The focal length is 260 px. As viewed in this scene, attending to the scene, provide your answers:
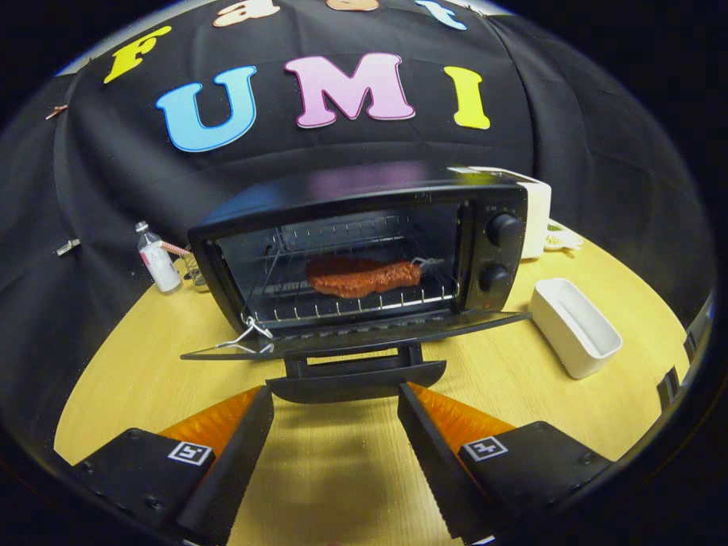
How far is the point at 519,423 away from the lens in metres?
0.169

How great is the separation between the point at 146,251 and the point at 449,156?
0.900 metres

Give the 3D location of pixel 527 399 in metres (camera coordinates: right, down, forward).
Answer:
(0.170, 0.139, 0.192)

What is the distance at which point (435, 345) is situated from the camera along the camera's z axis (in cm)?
28.0

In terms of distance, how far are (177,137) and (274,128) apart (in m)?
0.295

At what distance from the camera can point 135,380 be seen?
0.246 meters

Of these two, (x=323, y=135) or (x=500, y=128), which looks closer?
(x=323, y=135)

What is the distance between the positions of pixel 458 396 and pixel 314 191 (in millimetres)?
268

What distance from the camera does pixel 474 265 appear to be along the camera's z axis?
0.814 feet

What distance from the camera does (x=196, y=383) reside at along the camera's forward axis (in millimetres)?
252

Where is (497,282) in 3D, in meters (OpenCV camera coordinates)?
(0.142, 0.009, 0.250)

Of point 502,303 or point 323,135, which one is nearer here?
point 502,303

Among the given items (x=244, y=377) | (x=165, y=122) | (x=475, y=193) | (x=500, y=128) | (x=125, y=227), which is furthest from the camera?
(x=500, y=128)

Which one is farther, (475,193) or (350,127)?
(350,127)

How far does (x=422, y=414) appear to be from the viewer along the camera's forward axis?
4.15 inches

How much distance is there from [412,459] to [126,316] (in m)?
0.659

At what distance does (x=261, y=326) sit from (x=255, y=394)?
175 millimetres

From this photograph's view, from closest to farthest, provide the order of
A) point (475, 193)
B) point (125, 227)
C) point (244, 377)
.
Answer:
1. point (475, 193)
2. point (244, 377)
3. point (125, 227)

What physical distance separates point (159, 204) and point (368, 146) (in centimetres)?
66.5

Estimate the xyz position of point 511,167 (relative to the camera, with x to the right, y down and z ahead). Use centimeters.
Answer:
(58.6, -46.8, 81.1)

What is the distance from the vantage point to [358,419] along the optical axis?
208 millimetres

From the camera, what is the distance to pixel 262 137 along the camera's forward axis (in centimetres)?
59.2

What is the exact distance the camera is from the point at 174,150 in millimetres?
524
